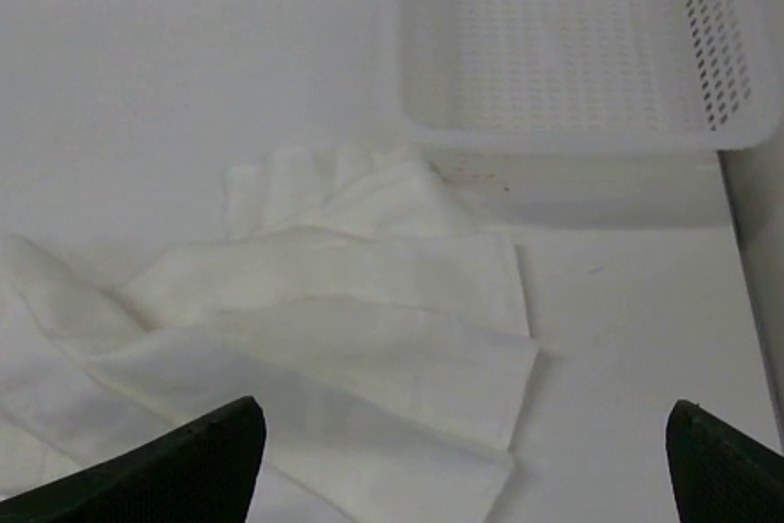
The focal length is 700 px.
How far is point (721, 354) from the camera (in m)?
0.50
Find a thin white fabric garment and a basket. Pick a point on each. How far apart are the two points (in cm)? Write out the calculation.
Thin white fabric garment: at (371, 506), depth ≈ 41.6 cm
Basket: at (587, 32), depth ≈ 58.9 cm
Gap across the image ≈ 39.0 cm
Depth gap = 58.9 - 41.6 = 17.3 cm
Total distance = √(gap across the image² + depth gap²) = √(39.0² + 17.3²) = 42.7 cm
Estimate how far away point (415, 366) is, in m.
0.44
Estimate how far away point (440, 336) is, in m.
0.45
